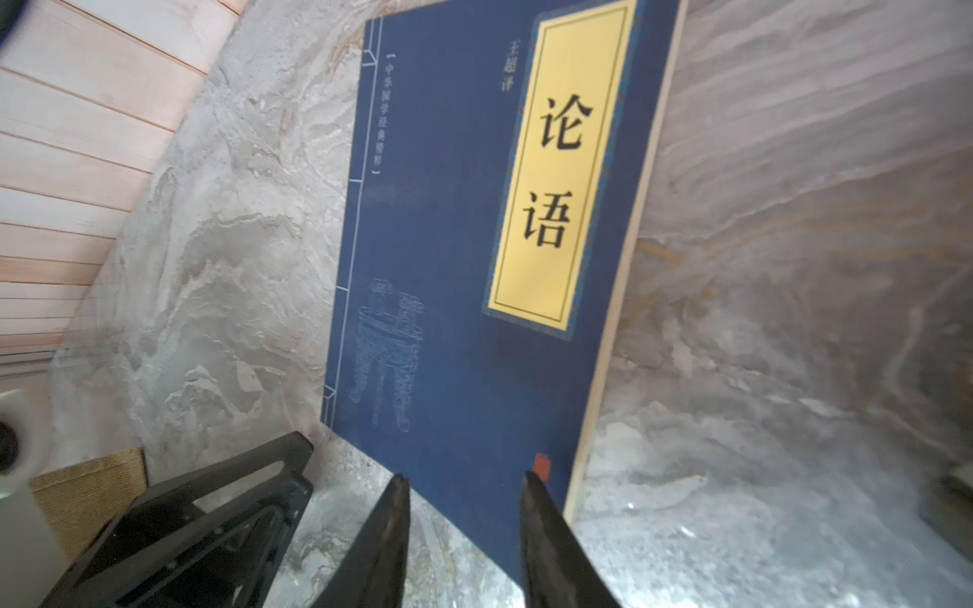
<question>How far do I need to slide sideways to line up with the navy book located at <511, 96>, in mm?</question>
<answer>From here, 15mm to the right.</answer>
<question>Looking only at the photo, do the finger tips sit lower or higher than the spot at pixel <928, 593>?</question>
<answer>In the photo, the finger tips appear higher than the spot at pixel <928, 593>.</answer>
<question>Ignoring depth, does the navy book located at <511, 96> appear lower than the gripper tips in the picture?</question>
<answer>No.</answer>
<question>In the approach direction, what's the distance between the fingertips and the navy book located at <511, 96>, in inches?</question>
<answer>Close to 3.1in.</answer>
